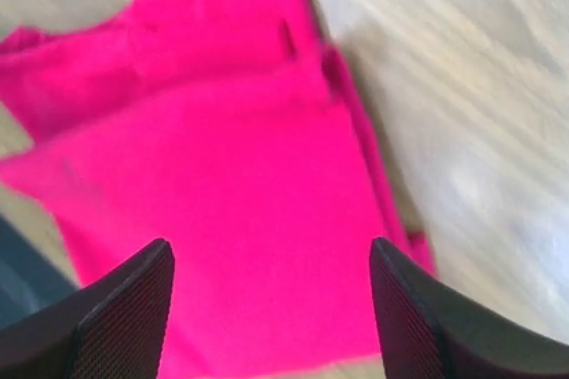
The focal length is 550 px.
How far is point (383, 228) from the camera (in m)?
0.270
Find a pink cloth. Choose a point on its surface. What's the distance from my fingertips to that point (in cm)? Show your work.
Where the fingertips would meet: pixel (270, 251), depth ≈ 14.9 cm
Pink cloth: pixel (199, 120), depth ≈ 27.5 cm
Forward = object depth - fingertip depth = 27.5 - 14.9 = 12.6 cm
Right of the fingertips ≈ -4.0 cm
Down from the fingertips ≈ -4.9 cm
Straight-line distance = √(forward² + right² + down²) = √(12.6² + (-4.0)² + (-4.9)²) = 14.1 cm
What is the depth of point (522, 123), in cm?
24.0
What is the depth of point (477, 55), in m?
0.236
